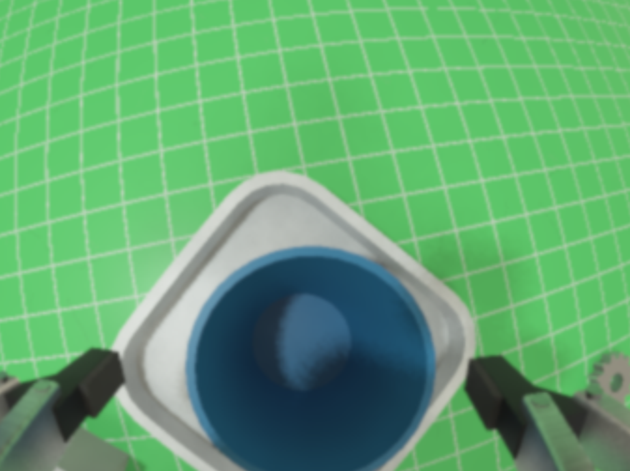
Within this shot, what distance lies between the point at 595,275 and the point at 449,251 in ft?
0.37

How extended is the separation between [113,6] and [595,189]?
0.36 m

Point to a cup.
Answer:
(311, 367)

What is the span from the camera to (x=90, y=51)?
0.699 ft

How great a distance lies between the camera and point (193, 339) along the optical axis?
11.4 cm

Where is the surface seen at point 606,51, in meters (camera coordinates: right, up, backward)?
(0.246, 0.157, -0.249)

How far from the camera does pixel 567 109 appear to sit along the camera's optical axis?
0.23 m

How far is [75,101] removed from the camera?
8.17 inches

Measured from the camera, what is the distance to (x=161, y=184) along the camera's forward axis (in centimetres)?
20.5

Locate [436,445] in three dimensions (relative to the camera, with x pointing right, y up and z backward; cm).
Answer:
(6.7, -11.8, -19.5)

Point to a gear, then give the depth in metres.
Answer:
(617, 369), 0.199 metres

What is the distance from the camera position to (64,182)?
200mm

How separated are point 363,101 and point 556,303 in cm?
17.0

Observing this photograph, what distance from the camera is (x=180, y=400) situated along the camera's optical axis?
18.6 centimetres

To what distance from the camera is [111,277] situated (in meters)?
0.20
